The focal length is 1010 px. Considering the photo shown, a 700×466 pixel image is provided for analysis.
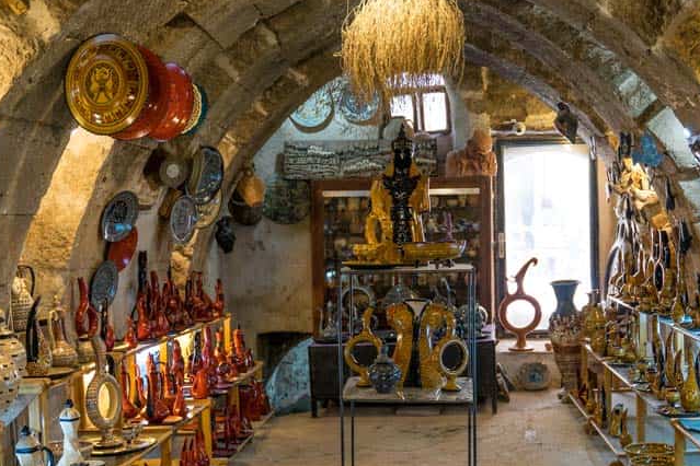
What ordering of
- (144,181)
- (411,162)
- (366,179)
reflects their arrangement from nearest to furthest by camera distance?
(411,162), (144,181), (366,179)

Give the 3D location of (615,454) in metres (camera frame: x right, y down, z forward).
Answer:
(1.78, 1.49, 6.65)

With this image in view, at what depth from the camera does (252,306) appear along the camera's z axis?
10.1 meters

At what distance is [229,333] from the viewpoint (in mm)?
8369

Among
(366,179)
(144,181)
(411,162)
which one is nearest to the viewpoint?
(411,162)

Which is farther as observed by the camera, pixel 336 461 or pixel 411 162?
pixel 336 461

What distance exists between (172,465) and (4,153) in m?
2.73

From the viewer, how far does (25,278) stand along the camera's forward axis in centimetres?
507

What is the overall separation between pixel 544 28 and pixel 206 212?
289cm

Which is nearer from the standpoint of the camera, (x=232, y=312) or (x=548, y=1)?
(x=548, y=1)

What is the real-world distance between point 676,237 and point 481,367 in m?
2.37

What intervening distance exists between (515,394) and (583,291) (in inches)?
64.6

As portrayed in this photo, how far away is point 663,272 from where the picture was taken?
682 cm

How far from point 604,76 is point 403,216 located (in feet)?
7.61

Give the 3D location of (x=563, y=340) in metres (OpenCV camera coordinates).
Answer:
(1.84, 0.93, 8.59)

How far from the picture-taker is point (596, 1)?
503 centimetres

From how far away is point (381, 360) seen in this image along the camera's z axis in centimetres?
529

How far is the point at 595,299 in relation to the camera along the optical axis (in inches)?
348

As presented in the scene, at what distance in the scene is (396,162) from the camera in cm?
534

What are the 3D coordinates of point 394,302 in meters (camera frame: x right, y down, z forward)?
(0.29, 0.45, 6.56)

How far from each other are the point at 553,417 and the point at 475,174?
2585 millimetres

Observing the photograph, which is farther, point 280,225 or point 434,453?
point 280,225

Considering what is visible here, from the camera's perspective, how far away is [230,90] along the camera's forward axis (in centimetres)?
692
